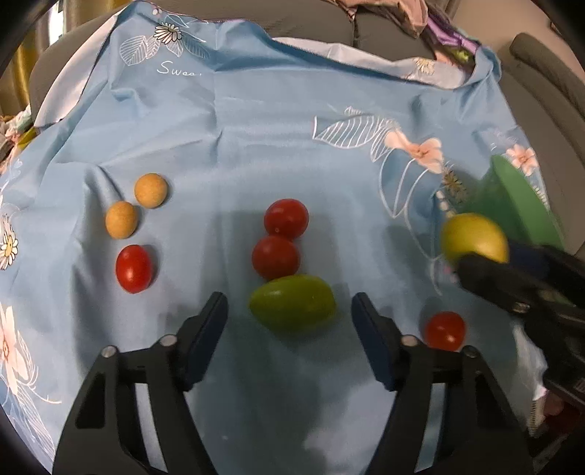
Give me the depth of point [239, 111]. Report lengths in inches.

8.2

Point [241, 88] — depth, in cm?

25.7

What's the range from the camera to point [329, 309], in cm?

11.1

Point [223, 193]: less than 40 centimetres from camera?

yep

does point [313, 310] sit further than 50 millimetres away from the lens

yep

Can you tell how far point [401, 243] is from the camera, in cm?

17.0

